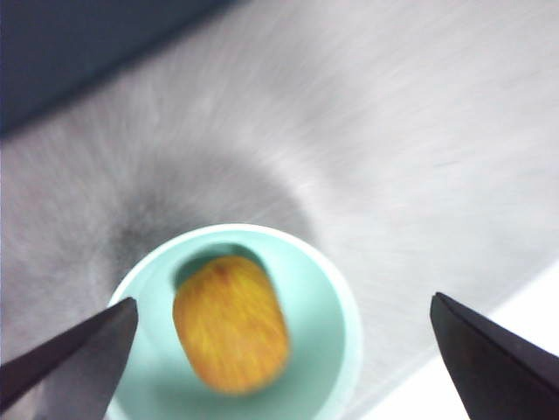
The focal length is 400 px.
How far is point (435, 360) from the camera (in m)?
0.280
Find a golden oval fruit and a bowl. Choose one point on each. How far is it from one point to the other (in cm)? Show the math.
Golden oval fruit: pixel (231, 325), depth ~ 20.5 cm
Bowl: pixel (345, 306), depth ~ 21.3 cm
Difference in the image plane ~ 6.0 cm
Depth difference = 21.3 - 20.5 = 0.8 cm
Straight-line distance = sqrt(difference in the image plane**2 + depth difference**2) = sqrt(6.0**2 + 0.8**2) = 6.1 cm
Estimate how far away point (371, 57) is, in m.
0.258
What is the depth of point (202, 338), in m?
0.204
